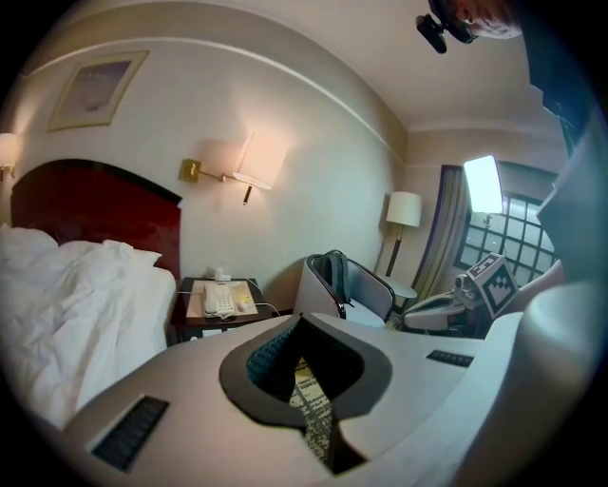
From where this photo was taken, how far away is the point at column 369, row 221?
Approximately 166.6 cm.
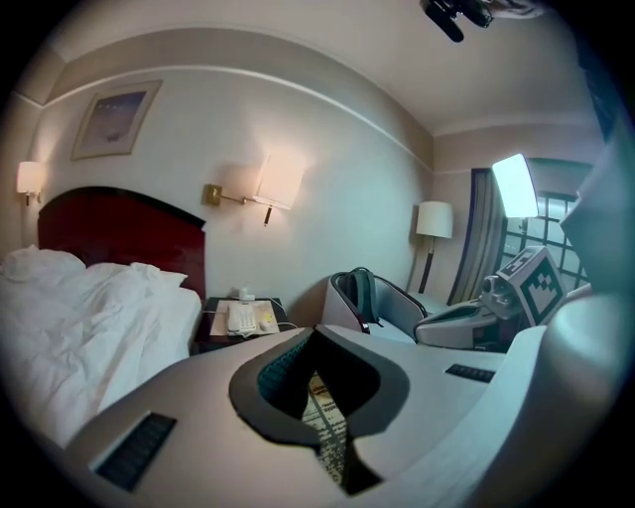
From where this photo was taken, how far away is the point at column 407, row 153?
Approximately 144.3 cm.
